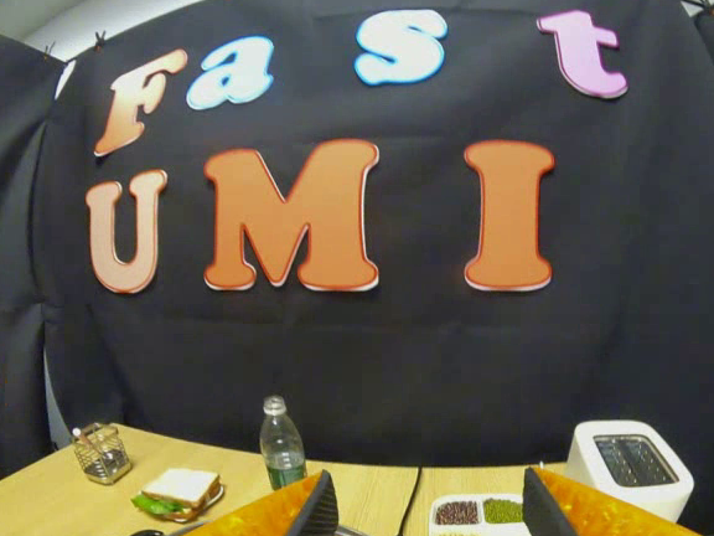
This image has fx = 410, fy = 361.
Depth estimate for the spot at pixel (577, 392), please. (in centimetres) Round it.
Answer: 62 cm.
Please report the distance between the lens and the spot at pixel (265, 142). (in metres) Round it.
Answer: 0.68 m.
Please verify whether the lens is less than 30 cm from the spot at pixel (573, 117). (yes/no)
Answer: No.
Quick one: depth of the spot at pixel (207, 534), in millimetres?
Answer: 83 mm.
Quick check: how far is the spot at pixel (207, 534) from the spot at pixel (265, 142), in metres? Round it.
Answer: 0.70 m.
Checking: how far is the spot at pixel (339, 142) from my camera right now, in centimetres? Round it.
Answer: 66 cm.
